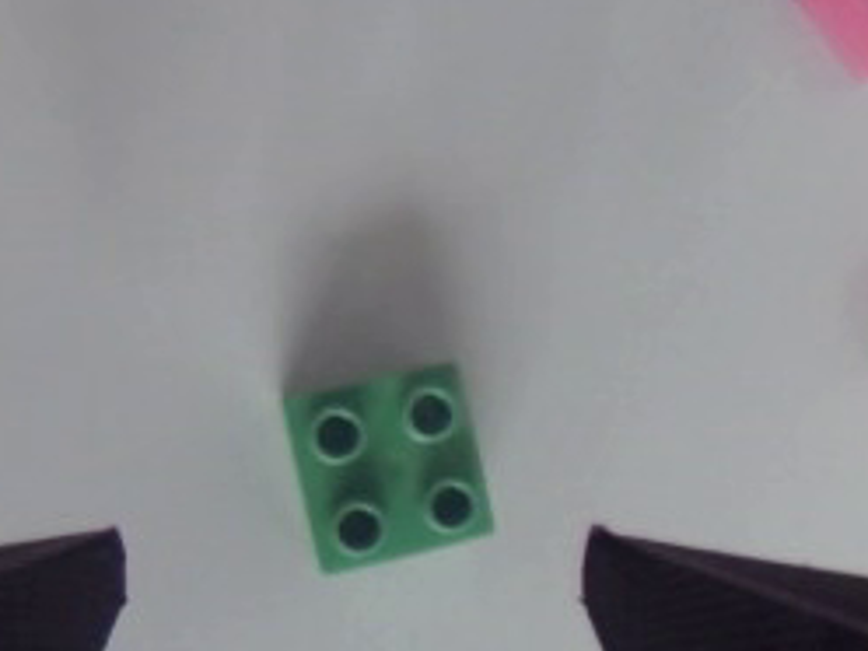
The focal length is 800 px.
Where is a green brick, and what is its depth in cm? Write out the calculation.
Location: (393, 467)
Opposite edges: (369, 379), (408, 553)
Size in pixels = sqrt((408 - 369)^2 + (553 - 379)^2) = 178 px
Real size: about 3.1 cm
Distance from the camera = focal length * real size / size in pixels = 800 * 3.1 / 178 = 13.9 cm
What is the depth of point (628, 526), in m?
0.159
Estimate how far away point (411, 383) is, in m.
0.137
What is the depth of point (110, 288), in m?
0.151
